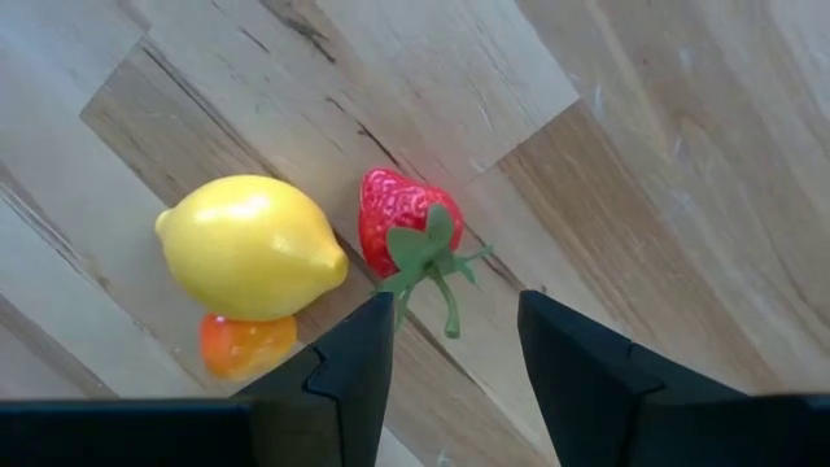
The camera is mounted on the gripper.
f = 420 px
Input: With the gripper opened to 2.2 cm, will the lemon at (249, 247) fit between the fingers? (yes/no)
Output: no
Input: Depth reading at the small orange fruit at (248, 343)? Answer in a sentence.
Output: It's roughly 13.4 cm from the lens.
Input: How far is the strawberry at (409, 236) from where the picture was taken? Tell me briefly.
Output: Roughly 10.9 cm from the viewpoint.
Input: At what distance from the camera does the lemon at (249, 247) appear? Answer in a sentence.
Output: It's about 11.4 cm away.
